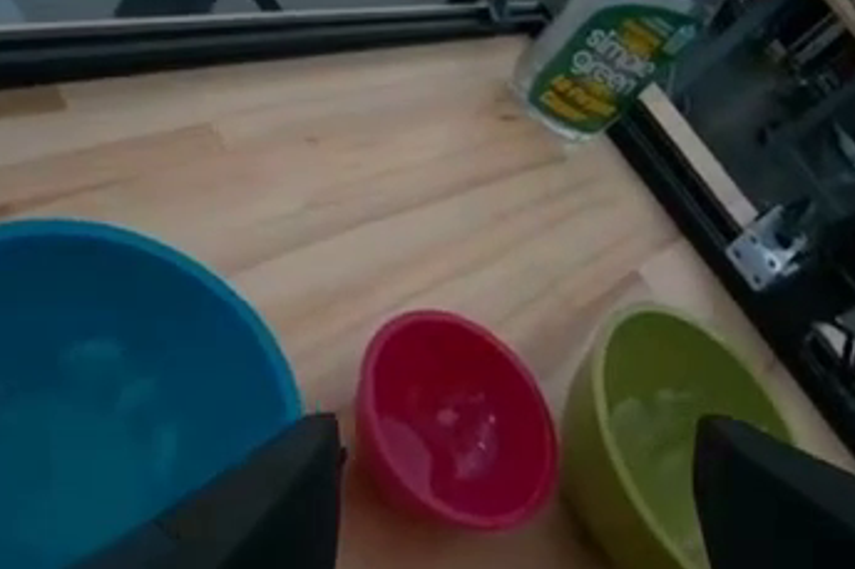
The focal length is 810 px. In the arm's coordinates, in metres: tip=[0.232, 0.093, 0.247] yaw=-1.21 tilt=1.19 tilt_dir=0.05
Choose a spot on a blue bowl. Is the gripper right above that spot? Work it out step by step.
Blue bowl: pixel (60, 376)
Spot straight below the gripper: below the picture
Offset right in the picture ≈ -0.042 m
Offset up in the picture ≈ 0.140 m
Picture right, in the arm's axes = (cos(yaw), sin(yaw)) = (cos(-1.21), sin(-1.21)) = (0.353, -0.936)
Picture up, in the arm's axes = (-sin(yaw), cos(yaw)) = (0.936, 0.353)
Move = offset right * picture right + offset up * picture up = -0.042 * (0.353, -0.936) + 0.140 * (0.936, 0.353) = (0.116, 0.089) m
Goal = tip + move = (0.232, 0.093) + (0.116, 0.089) = (0.348, 0.182) m
Distance to move = sqrt(0.116^2 + 0.089^2) = 0.146 m
Lined up (within 0.02 m)? 0.146 >= 0.02, so no
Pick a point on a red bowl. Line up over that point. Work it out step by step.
Red bowl: pixel (458, 450)
Spot straight below the gripper: below the picture
Offset right in the picture ≈ 0.152 m
Offset up in the picture ≈ 0.176 m
Picture right, in the arm's axes = (cos(yaw), sin(yaw)) = (cos(-1.21), sin(-1.21)) = (0.353, -0.936)
Picture up, in the arm's axes = (-sin(yaw), cos(yaw)) = (0.936, 0.353)
Move = offset right * picture right + offset up * picture up = 0.152 * (0.353, -0.936) + 0.176 * (0.936, 0.353) = (0.218, -0.080) m
Goal = tip + move = (0.232, 0.093) + (0.218, -0.080) = (0.450, 0.013) m
Distance to move = sqrt(0.218^2 + (-0.080)^2) = 0.232 m
Lined up already (within 0.02 m)? 0.232 >= 0.02, so no
